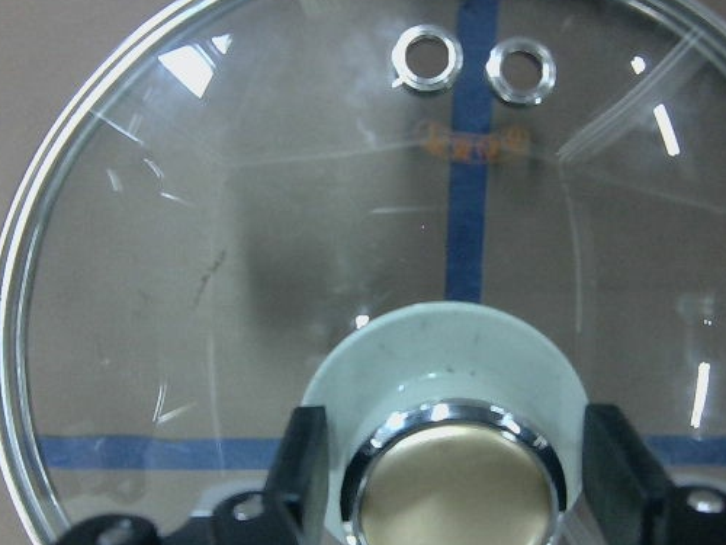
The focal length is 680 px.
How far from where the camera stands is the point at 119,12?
17.3 centimetres

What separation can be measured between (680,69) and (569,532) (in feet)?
0.443

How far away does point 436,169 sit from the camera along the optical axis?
0.180 metres

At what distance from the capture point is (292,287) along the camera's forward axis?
0.188 metres

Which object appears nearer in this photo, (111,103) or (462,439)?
(462,439)

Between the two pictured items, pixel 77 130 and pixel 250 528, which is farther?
pixel 77 130

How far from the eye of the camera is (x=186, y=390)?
195 millimetres

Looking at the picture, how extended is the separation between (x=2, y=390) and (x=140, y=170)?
7.2cm

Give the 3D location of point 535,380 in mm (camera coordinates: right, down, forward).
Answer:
(38, 23, 146)

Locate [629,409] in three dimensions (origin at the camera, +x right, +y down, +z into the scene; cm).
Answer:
(7.8, 4.0, 19.4)

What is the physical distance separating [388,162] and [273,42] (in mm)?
41

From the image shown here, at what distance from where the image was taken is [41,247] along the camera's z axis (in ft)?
0.613

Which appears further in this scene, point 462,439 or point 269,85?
point 269,85

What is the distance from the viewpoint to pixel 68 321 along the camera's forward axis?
191mm

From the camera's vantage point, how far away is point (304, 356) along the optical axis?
192mm

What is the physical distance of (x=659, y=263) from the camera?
18.4 cm

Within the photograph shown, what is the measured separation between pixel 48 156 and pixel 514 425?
135 mm

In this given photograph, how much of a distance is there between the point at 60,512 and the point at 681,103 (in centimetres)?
20.8

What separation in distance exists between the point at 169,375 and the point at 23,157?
0.069 metres

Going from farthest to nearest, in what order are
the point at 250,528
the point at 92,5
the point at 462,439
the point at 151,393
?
the point at 151,393, the point at 92,5, the point at 462,439, the point at 250,528

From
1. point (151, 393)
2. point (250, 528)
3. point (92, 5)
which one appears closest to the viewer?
point (250, 528)

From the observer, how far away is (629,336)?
0.189m

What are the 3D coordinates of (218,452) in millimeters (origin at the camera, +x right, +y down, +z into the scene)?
(-42, 52, 200)
